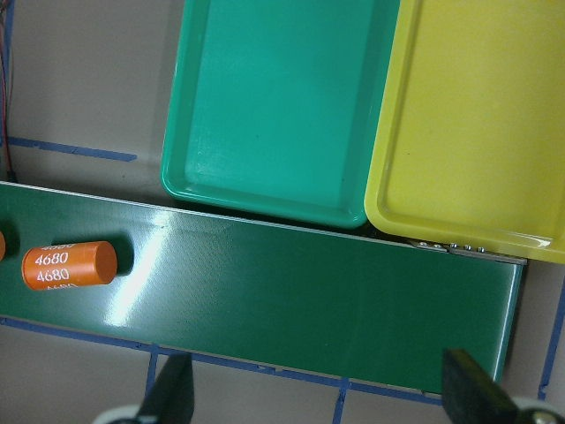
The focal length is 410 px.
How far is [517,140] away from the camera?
0.474m

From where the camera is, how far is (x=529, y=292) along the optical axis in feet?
1.611

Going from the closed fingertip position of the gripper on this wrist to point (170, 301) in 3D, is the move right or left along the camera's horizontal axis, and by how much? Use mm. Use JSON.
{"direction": "left", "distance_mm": 135}

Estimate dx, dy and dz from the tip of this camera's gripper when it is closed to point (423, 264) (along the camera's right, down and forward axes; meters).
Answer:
(0.132, -0.003, 0.265)

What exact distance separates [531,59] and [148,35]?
451 mm

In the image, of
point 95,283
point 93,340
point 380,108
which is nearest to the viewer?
point 95,283

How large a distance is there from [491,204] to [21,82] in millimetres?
597

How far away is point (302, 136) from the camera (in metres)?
0.493

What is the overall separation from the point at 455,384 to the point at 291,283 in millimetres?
306

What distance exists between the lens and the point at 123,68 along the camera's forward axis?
1.659 feet

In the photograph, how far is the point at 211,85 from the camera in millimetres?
494

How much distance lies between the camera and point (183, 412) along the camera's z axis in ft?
0.434

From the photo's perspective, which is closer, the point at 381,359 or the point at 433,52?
the point at 381,359

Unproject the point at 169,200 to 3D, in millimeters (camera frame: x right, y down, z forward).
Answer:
(-143, -15, 514)

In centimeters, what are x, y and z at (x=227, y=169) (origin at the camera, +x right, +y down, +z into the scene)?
(-7.0, -5.2, 50.2)

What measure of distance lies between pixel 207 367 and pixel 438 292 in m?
0.298

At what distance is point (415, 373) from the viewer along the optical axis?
433mm

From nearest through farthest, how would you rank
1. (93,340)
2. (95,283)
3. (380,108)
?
(95,283)
(380,108)
(93,340)

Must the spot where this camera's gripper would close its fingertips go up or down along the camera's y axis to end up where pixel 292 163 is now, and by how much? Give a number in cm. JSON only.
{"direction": "up", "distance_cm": 11.6}

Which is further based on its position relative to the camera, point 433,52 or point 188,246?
point 433,52

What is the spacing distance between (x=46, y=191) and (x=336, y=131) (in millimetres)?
333

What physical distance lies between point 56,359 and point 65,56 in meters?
0.388

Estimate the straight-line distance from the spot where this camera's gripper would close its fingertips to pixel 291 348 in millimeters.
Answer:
294

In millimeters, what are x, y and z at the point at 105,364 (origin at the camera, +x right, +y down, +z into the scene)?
(-233, 198, 533)

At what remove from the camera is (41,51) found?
0.512 metres

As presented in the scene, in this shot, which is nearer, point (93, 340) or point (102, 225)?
point (102, 225)

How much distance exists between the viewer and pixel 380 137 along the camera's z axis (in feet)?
1.499
